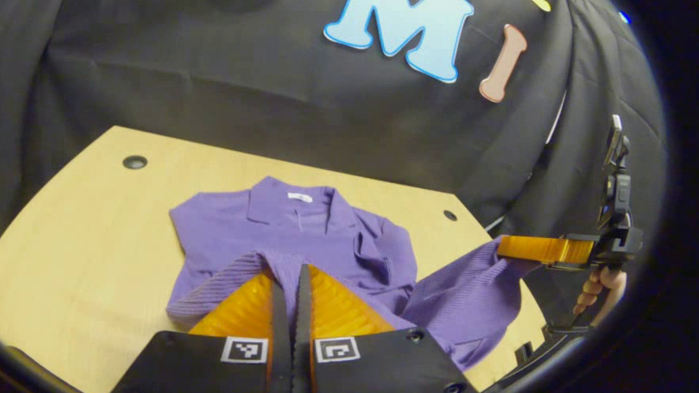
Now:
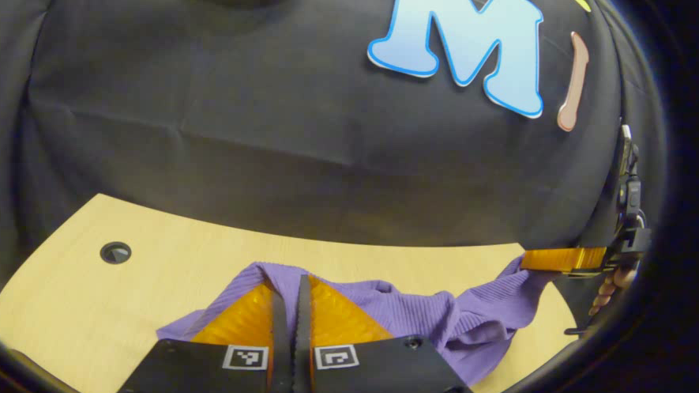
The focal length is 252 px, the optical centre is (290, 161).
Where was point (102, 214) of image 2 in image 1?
[121, 139]
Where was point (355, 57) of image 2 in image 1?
[316, 33]
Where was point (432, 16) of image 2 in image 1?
[373, 8]
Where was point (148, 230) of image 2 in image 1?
[157, 152]
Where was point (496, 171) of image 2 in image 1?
[420, 121]
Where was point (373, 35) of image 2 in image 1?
[329, 20]
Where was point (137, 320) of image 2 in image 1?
[157, 197]
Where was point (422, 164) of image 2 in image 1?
[357, 107]
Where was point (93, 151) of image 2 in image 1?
[113, 94]
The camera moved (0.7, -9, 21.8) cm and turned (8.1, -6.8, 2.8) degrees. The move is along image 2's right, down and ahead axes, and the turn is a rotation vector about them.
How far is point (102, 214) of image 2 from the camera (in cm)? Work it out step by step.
Match in image 1: (121, 139)
Lens distortion: too large to triangulate
Depth by eye ≈ 42.0 cm
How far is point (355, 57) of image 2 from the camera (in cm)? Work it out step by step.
Match in image 1: (316, 33)
Lens distortion: too large to triangulate
Depth by eye ≈ 36.7 cm
